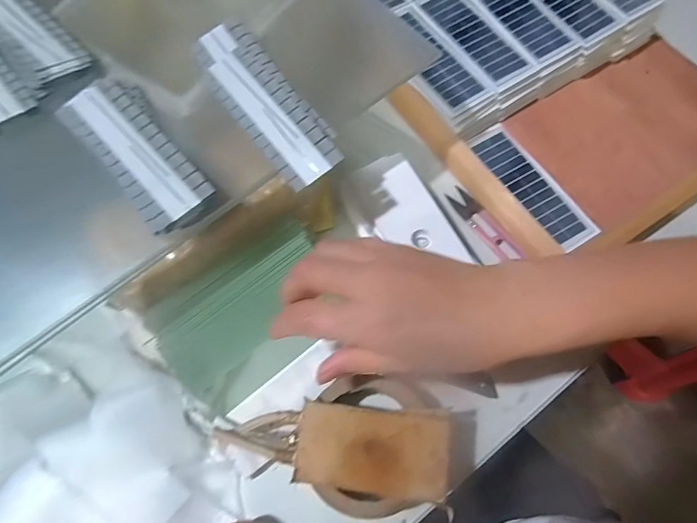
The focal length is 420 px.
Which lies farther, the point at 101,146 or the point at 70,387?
the point at 70,387

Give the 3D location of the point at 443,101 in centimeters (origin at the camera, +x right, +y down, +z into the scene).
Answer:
(9.0, -14.9, 39.6)

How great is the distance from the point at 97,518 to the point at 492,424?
0.945ft

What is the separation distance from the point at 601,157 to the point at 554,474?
2.803 ft

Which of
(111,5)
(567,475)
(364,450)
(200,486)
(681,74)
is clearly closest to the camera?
(364,450)

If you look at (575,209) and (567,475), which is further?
(567,475)

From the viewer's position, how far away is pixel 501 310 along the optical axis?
22.9 centimetres

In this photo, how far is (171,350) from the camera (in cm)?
30.0

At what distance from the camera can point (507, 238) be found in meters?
0.371

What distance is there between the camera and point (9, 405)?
30.3 cm

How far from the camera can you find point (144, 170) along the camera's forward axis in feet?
0.884

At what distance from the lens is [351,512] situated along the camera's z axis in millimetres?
264

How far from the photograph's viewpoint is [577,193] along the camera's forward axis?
38.9 centimetres

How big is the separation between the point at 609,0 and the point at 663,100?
116mm

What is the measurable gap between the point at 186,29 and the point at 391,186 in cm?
21.0

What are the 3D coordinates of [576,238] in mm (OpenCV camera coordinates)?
(202, -19, 366)

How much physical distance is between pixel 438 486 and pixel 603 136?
376mm

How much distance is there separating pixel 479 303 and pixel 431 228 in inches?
4.58

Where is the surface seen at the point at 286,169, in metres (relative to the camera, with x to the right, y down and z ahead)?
(-0.040, -0.059, 0.275)

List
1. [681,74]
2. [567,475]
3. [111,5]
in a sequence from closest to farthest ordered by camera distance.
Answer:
[111,5], [681,74], [567,475]

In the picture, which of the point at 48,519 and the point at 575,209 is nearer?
the point at 48,519

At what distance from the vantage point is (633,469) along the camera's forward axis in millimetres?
975

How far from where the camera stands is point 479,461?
0.306m
